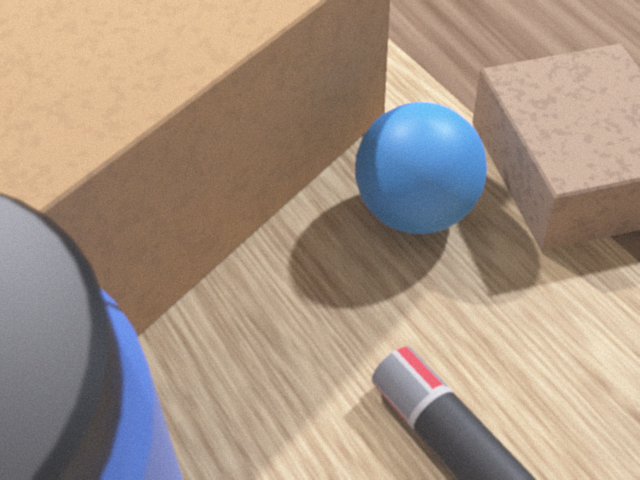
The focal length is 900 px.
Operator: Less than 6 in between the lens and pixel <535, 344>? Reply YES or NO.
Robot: NO
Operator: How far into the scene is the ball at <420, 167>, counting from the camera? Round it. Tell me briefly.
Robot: It's about 10 in away.
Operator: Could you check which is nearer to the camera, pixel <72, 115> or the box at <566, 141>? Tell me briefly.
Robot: Pixel <72, 115>, it seems.
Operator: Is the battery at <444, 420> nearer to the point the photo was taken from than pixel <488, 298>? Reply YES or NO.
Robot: YES
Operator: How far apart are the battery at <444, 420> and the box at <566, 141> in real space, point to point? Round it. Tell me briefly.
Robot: Looks like 4 in.
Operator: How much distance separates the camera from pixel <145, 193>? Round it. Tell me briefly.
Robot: It's roughly 9 in from the lens.
